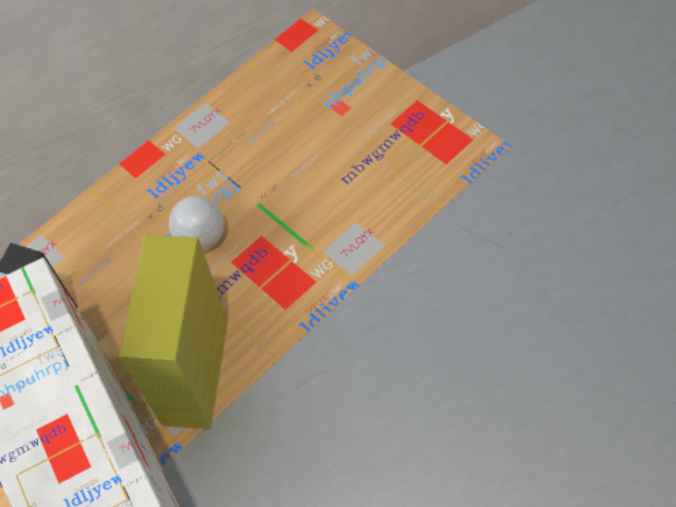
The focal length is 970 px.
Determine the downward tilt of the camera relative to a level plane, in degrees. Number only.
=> 59
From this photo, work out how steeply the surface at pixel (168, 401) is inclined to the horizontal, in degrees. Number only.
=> 90
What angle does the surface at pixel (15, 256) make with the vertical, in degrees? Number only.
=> 90
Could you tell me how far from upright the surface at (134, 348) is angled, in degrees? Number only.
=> 90
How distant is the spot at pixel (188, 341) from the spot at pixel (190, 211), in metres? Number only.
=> 0.149
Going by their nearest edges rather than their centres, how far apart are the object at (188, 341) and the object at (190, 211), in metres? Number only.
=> 0.051
